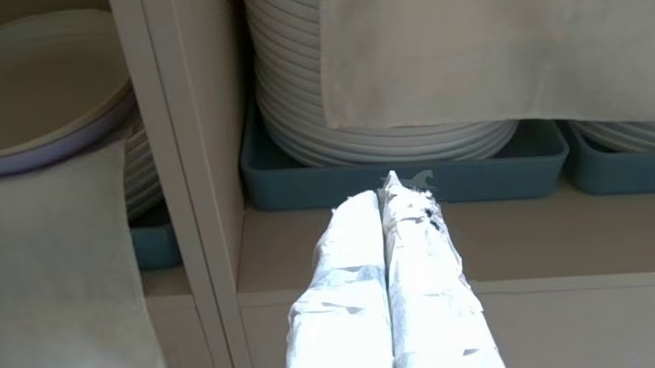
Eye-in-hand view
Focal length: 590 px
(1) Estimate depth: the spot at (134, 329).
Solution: Close to 419 mm.
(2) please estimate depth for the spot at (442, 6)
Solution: Close to 381 mm.
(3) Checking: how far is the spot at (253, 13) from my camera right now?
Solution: 435 mm.
